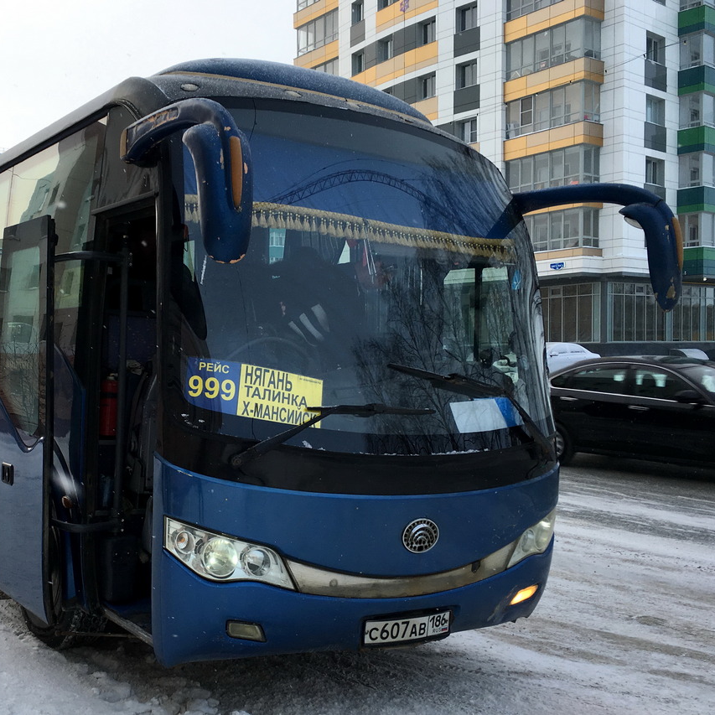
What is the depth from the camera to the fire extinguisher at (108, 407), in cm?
423.4
